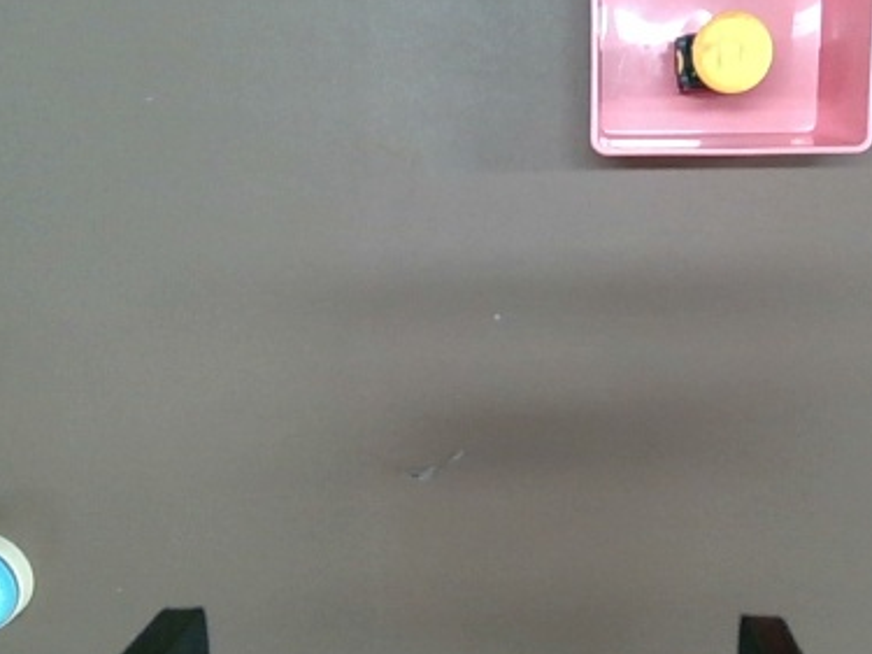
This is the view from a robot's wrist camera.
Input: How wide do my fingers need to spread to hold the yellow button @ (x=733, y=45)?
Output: 0.039 metres.
